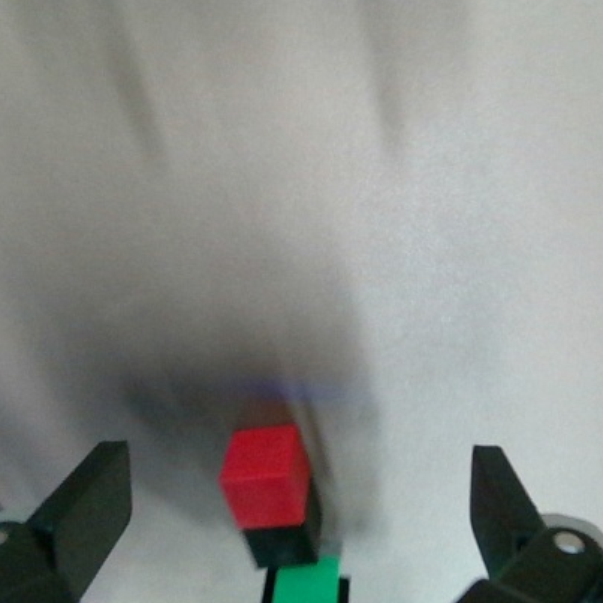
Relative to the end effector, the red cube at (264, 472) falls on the left.
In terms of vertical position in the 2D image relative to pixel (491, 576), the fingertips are further up.
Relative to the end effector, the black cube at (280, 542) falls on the left.
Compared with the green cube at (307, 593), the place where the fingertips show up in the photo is higher.
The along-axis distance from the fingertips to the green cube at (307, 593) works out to 8.8 cm.
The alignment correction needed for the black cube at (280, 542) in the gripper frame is 1.6 cm left and 7.2 cm down.
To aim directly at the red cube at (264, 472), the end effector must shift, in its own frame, down.
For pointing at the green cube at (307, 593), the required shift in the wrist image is down.
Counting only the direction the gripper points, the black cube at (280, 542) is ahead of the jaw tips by 8.9 cm.
